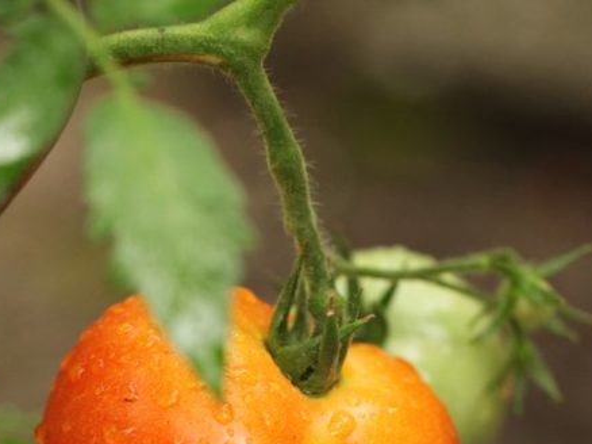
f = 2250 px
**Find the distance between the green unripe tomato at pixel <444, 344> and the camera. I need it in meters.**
0.441

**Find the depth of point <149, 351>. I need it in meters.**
0.381

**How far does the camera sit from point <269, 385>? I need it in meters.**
0.387

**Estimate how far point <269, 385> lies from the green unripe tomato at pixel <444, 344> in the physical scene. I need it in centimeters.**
6.6

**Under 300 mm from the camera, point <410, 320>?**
No

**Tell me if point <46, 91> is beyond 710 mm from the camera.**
No

